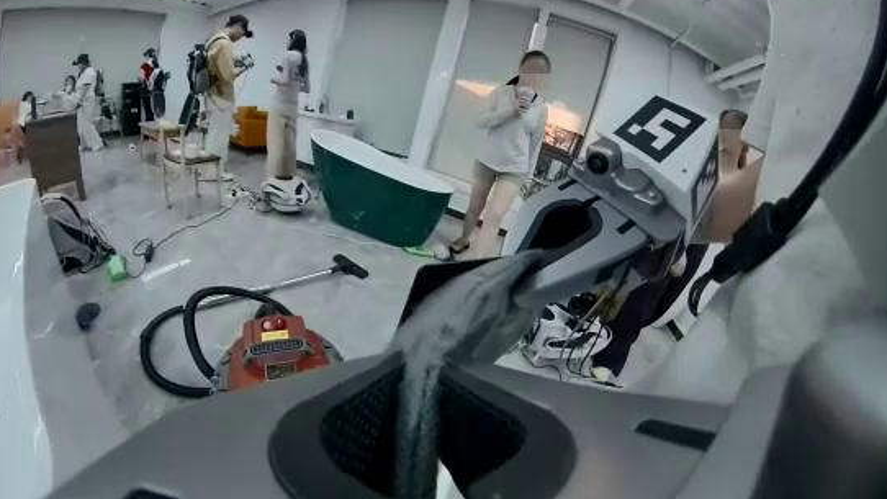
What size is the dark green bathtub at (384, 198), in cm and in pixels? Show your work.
Real span ≈ 104.3 cm
Endpoints: (315, 166), (435, 222)
Apparent span = √((435 - 315)² + (222 - 166)²) = 132 px
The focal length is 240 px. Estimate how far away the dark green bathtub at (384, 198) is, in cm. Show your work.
Depth = focal length × real span / apparent span = 240 × 104.3 / 132 = 189.6 cm
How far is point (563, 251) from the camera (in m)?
0.152
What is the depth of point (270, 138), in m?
2.146
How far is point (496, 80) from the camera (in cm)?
244.7
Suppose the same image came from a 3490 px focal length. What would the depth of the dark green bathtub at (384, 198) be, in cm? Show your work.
Depth = focal length × real span / apparent span = 3490 × 104.3 / 132 = 2757.6 cm
